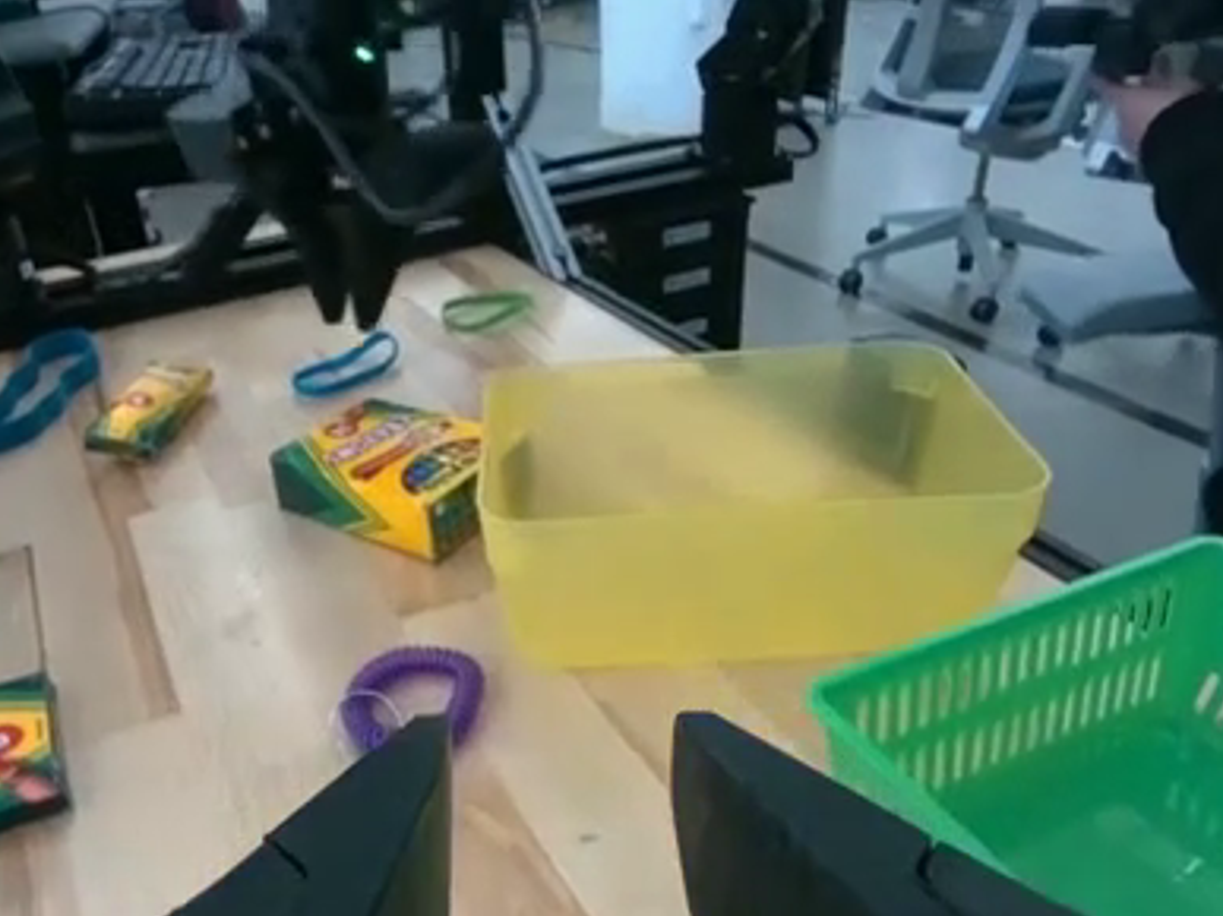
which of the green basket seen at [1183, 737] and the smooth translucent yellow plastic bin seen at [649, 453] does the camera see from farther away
the smooth translucent yellow plastic bin
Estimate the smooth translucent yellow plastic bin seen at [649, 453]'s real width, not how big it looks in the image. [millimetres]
183mm
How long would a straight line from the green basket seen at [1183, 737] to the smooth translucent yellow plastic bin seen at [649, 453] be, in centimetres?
22.1cm
